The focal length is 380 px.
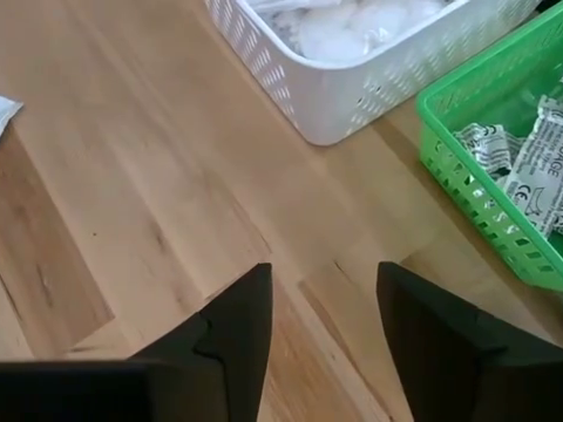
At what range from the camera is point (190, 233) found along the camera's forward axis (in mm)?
213

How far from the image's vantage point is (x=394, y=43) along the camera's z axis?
14.0 centimetres

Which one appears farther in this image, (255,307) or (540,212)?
(540,212)

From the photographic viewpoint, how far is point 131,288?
20.6 cm

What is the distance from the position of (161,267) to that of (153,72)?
12.7cm

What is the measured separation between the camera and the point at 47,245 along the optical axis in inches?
8.53

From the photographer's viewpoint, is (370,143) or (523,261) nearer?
(523,261)

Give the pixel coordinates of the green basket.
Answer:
(473, 190)

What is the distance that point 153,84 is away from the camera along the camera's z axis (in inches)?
9.57

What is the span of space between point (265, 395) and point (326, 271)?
0.07 metres

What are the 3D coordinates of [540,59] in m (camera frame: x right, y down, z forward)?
(0.142, -0.083, 0.202)

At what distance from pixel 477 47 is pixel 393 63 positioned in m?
0.09

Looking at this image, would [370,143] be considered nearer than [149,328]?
No

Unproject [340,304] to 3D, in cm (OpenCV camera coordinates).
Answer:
(3.1, 4.8, 19.6)

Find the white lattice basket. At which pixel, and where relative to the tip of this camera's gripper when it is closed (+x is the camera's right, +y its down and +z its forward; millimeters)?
[381, 59], offset (24, -77, 37)

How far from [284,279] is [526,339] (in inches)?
5.76

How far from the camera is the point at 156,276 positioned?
0.680ft

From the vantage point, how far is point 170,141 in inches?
9.08

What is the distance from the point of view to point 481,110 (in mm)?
210
